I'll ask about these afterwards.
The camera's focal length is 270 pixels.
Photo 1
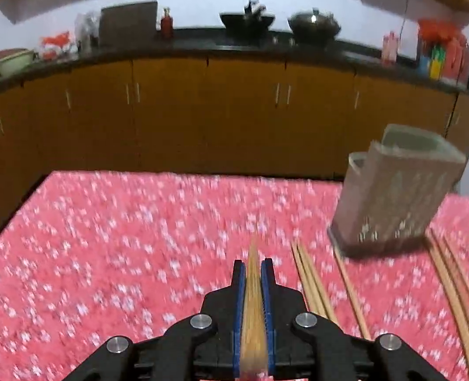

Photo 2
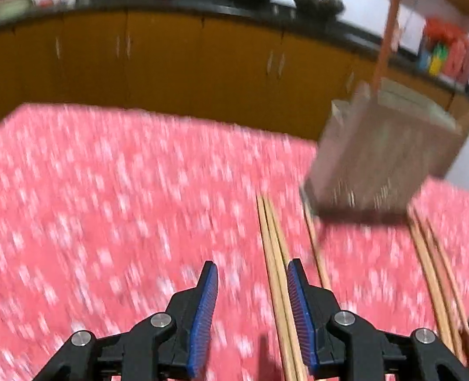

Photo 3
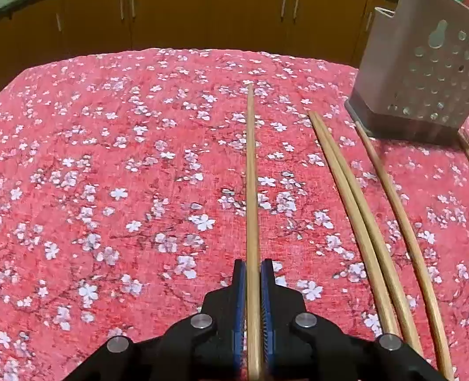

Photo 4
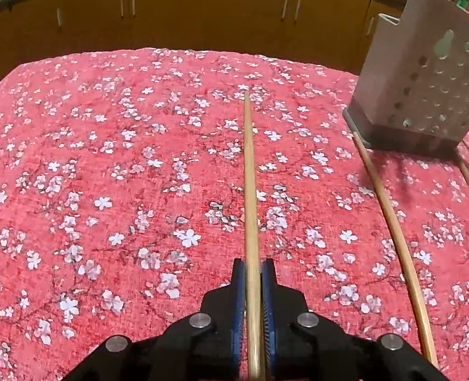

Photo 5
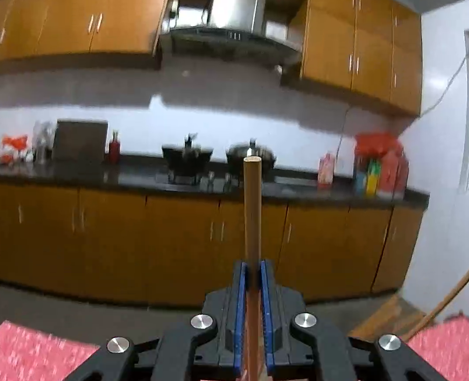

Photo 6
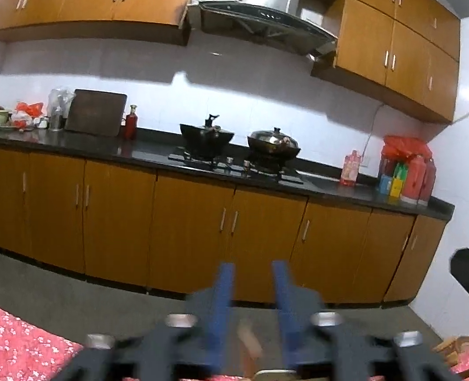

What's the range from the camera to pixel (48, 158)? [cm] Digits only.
115.3
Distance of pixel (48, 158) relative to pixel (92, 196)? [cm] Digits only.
32.6
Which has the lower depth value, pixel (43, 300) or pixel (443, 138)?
pixel (43, 300)
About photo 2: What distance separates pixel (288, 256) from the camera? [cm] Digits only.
22.5
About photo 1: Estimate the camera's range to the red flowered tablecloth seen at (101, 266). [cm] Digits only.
26.4
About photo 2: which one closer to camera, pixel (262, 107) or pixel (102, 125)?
pixel (102, 125)
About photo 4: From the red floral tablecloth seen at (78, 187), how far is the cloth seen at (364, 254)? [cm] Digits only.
17.9
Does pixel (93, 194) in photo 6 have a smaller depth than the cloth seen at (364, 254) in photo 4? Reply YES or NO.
NO
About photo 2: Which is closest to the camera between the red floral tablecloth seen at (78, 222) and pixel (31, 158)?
red floral tablecloth seen at (78, 222)
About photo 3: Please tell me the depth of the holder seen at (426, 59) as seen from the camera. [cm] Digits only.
15.3
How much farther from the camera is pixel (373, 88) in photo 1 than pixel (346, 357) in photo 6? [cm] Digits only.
120.1
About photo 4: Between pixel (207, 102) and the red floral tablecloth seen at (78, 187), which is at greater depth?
pixel (207, 102)
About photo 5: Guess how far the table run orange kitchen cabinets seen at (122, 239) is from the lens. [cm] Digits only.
133.3
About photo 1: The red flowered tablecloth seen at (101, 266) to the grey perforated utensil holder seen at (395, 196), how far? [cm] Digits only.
32.1
